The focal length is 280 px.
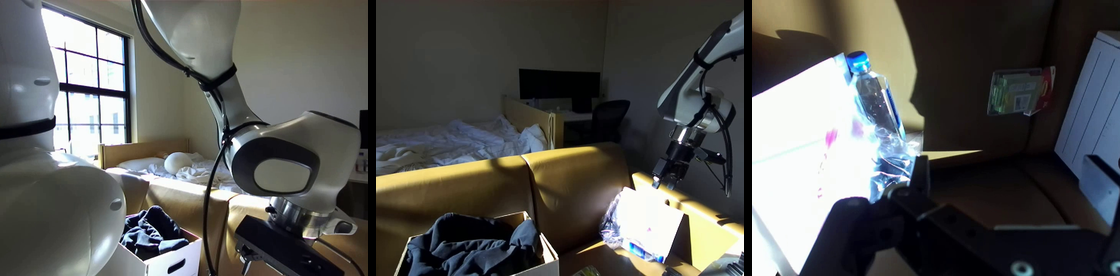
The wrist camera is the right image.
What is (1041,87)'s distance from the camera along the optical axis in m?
0.581

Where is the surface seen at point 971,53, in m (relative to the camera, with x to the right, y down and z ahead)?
(0.069, -0.159, 0.528)

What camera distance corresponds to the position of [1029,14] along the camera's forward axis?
53.4 centimetres

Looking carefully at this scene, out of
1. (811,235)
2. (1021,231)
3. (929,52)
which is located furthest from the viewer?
(929,52)

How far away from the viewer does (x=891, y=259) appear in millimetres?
481

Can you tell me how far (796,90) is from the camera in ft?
1.119

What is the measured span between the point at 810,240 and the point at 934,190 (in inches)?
12.36

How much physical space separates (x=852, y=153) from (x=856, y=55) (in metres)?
0.145

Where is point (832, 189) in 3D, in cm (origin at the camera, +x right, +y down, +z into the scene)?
(-14.4, 7.2, 40.1)

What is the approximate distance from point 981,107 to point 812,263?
1.727 ft

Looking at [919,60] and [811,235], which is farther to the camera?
[919,60]

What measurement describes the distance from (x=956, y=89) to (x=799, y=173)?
31.7 cm

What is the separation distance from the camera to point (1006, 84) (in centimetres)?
54.5

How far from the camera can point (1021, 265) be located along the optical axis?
6.9cm

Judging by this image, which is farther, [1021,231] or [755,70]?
[755,70]

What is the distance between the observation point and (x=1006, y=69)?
0.561m

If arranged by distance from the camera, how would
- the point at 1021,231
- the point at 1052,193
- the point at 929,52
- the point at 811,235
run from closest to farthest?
1. the point at 1021,231
2. the point at 811,235
3. the point at 929,52
4. the point at 1052,193

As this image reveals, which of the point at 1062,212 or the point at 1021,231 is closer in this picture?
the point at 1021,231

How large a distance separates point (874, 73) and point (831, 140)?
0.119 meters

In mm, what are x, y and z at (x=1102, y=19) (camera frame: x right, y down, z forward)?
(352, -250, 576)

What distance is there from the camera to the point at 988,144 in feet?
2.123

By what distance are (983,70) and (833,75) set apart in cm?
28.0

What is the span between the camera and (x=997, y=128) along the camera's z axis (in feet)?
2.062
